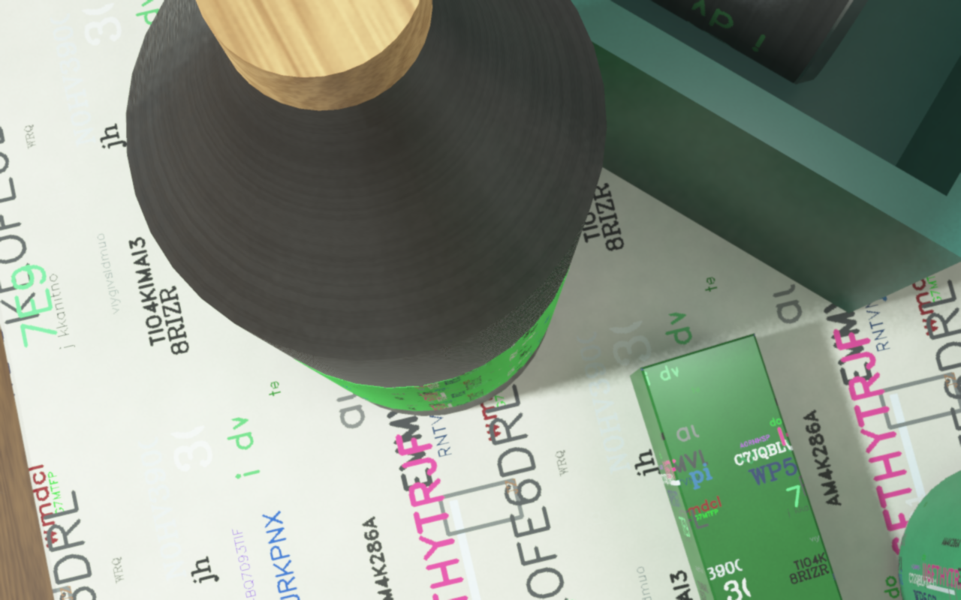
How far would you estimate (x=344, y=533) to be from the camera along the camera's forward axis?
0.474 metres

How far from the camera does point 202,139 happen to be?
0.714 feet

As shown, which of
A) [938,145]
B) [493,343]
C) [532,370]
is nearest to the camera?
[493,343]

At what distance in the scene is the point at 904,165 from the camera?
466 mm

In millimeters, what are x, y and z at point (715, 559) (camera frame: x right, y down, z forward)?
(74, 82, 435)

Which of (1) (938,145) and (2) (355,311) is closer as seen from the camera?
(2) (355,311)

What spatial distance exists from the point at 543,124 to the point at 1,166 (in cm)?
31.7

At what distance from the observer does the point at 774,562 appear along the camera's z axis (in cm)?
43.5

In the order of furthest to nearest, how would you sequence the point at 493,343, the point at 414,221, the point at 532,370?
the point at 532,370 > the point at 493,343 > the point at 414,221

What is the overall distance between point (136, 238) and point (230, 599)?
130 millimetres

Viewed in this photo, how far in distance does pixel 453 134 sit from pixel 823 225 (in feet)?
0.724

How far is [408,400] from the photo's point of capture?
377mm

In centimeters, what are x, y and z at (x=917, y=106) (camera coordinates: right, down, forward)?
(15.4, -6.8, 48.8)

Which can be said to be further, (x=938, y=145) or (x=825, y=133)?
(x=938, y=145)

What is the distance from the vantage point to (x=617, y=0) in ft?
1.620

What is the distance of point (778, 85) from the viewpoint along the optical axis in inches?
19.26

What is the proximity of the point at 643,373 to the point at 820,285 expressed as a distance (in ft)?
0.241

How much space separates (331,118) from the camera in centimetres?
19.3

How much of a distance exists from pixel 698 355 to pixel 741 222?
0.047 m

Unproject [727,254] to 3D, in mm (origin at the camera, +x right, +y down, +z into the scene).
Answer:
(86, -16, 485)

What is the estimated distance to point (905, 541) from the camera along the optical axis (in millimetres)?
463

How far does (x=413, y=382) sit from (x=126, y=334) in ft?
0.662
